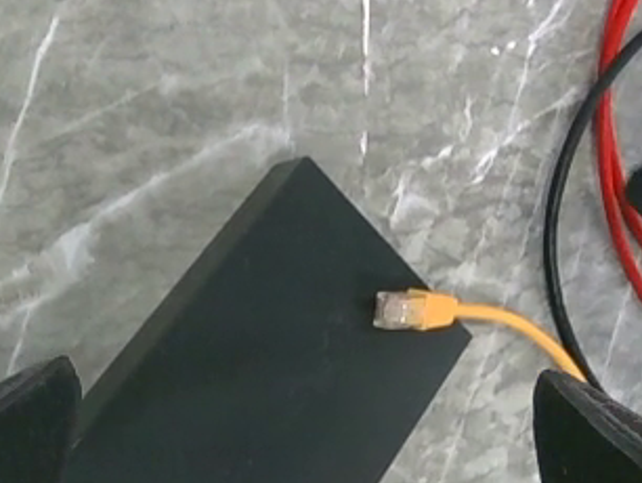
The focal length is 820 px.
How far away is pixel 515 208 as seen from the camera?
14.53 inches

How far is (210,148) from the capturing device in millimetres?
295

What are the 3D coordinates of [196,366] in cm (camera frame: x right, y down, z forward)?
(-3.9, 4.0, 26.0)

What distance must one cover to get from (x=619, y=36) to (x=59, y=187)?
272mm

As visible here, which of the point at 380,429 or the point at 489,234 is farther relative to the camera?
the point at 489,234

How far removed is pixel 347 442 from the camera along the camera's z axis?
28.7 cm

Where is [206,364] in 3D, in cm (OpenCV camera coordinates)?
(-3.6, 3.9, 26.2)

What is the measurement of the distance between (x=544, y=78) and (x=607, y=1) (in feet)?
0.206

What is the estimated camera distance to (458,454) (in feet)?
1.133

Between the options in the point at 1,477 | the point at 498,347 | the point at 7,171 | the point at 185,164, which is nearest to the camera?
the point at 1,477

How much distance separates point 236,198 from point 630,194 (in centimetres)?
13.8

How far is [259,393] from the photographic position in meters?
0.271

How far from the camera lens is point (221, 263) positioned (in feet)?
0.875

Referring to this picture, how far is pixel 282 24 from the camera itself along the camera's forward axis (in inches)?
12.33

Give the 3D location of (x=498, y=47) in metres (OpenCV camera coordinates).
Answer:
(0.079, -0.086, 0.369)

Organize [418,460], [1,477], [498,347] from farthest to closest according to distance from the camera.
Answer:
[498,347] > [418,460] > [1,477]

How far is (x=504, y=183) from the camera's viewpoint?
1.203 ft

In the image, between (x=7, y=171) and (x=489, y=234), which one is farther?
(x=489, y=234)

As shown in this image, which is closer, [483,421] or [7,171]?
[7,171]

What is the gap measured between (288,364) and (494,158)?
0.146 meters

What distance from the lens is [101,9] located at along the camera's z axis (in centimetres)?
27.8

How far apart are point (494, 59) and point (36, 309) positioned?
22.3 centimetres

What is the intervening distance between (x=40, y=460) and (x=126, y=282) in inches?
5.80
